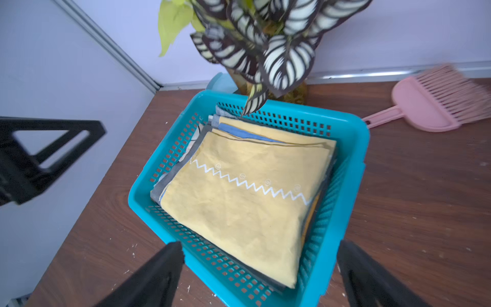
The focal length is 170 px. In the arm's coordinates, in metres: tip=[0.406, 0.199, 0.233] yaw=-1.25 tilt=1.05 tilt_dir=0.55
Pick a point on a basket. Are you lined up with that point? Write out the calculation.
Basket: pixel (239, 290)
Spot straight below the gripper: (293, 260)
Error right in the picture ≈ -0.063 m
Error up in the picture ≈ -0.030 m
Picture right, in the arm's axes = (cos(yaw), sin(yaw)) = (cos(-1.25), sin(-1.25)) = (0.315, -0.949)
Picture up, in the arm's axes = (-sin(yaw), cos(yaw)) = (0.949, 0.315)
Move = error right × picture right + error up × picture up = -0.063 × (0.315, -0.949) + (-0.030) × (0.949, 0.315) = (-0.048, 0.050) m
Target = tip + move = (0.406, 0.199) + (-0.048, 0.050) = (0.358, 0.249) m
Length of the move = √((-0.048)² + 0.050²) = 0.069 m
Lined up (within 0.02 m)? 0.069 ≥ 0.02, so no
